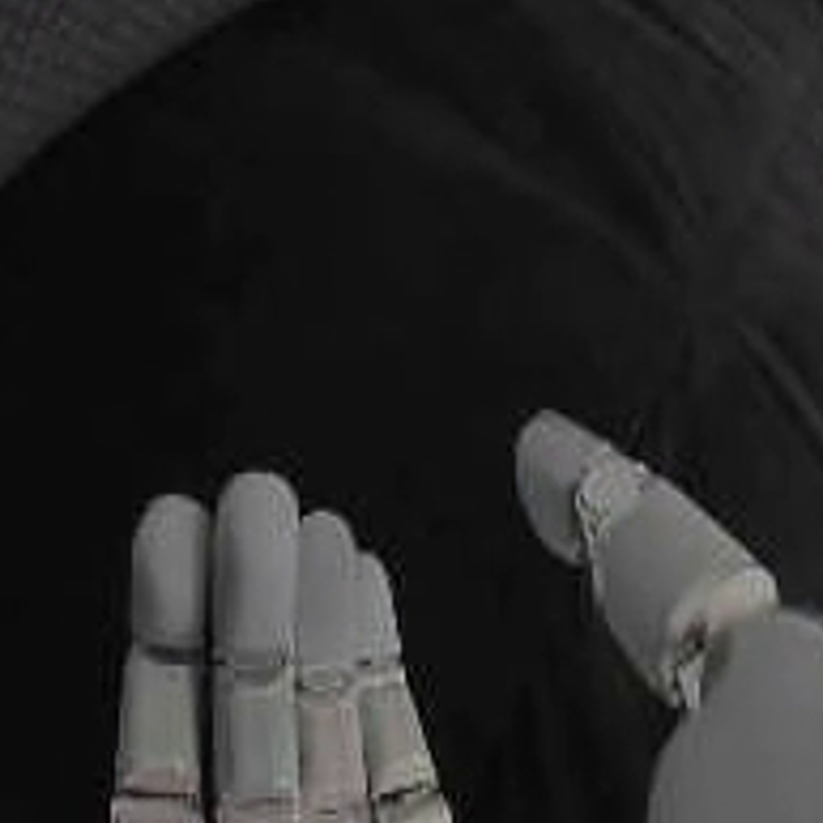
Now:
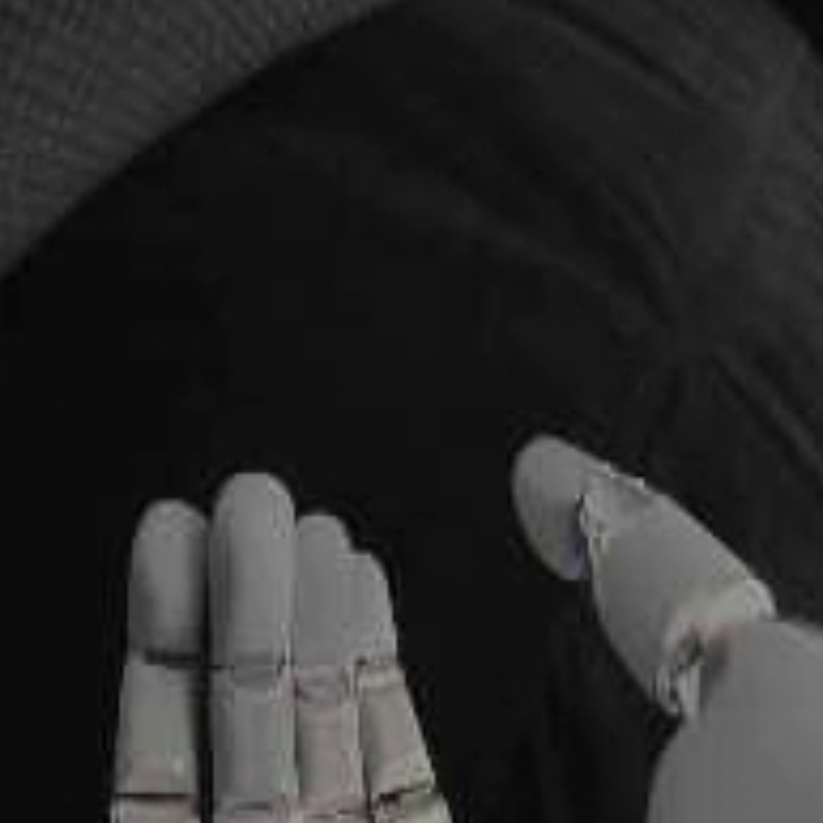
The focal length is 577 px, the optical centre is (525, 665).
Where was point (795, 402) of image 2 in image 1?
[806, 375]
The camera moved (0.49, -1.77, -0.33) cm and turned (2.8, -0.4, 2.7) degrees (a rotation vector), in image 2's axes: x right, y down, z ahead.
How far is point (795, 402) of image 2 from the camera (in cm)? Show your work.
In image 1: (806, 375)
Lens distortion: too large to triangulate
Depth ≈ 105.8 cm
